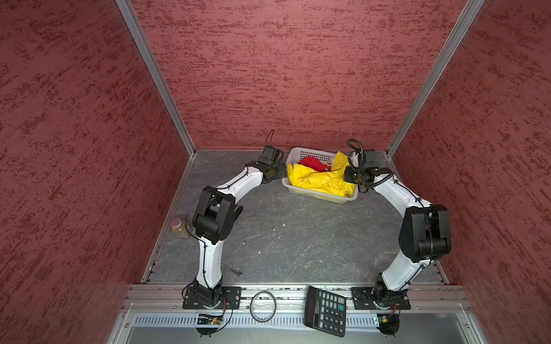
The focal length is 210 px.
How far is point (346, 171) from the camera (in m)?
0.861
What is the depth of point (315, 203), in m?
1.016
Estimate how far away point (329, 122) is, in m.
1.121
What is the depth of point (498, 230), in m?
0.649
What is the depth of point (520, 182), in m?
0.593
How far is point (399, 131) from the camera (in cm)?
114.7
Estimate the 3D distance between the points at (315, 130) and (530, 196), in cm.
82.6
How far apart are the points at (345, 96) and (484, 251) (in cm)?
78.6
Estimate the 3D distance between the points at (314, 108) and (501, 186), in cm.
74.9
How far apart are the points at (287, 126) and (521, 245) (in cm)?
95.9
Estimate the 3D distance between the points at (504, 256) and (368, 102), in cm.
76.2
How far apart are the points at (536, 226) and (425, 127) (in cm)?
55.6
